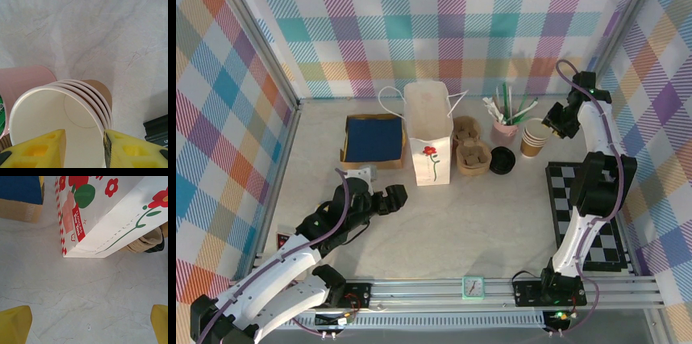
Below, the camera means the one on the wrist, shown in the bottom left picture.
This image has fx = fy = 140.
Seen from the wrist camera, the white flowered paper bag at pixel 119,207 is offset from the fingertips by 3.5 centimetres right.
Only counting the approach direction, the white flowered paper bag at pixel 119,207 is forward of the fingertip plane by 10.6 centimetres.
